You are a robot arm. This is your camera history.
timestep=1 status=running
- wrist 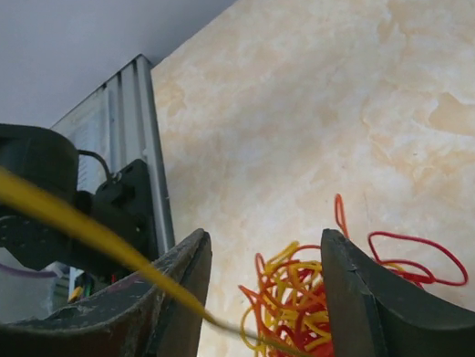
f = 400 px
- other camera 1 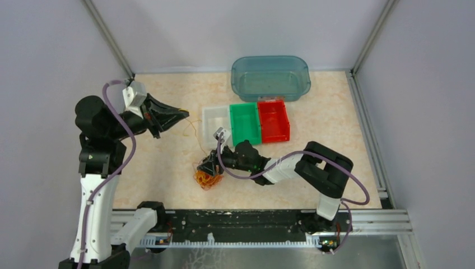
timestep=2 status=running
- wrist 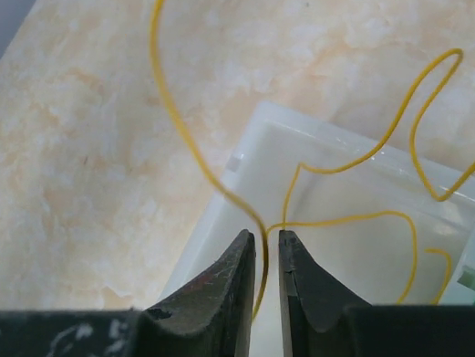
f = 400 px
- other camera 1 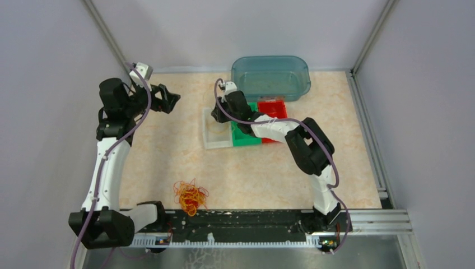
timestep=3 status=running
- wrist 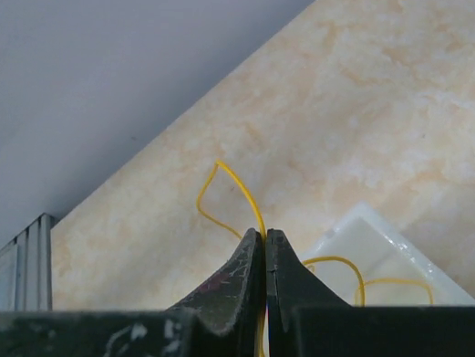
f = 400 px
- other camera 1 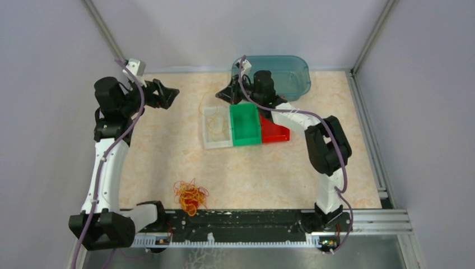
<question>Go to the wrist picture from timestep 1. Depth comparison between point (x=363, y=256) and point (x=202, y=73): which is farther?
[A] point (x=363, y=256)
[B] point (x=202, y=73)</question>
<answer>[B]</answer>
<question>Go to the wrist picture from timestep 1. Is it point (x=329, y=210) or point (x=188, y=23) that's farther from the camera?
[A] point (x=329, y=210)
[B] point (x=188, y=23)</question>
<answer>[B]</answer>
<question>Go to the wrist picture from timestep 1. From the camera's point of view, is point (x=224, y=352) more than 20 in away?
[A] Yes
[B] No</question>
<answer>[B]</answer>
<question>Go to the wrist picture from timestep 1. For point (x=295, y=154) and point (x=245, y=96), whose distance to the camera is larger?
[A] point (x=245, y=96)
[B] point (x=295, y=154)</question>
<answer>[A]</answer>
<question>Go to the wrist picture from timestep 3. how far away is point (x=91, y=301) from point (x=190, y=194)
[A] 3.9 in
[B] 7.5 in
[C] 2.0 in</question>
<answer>[B]</answer>
